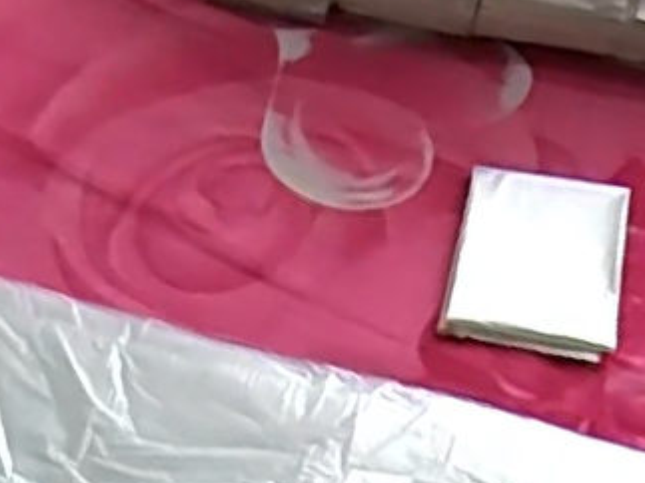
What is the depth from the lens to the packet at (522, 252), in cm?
46.8
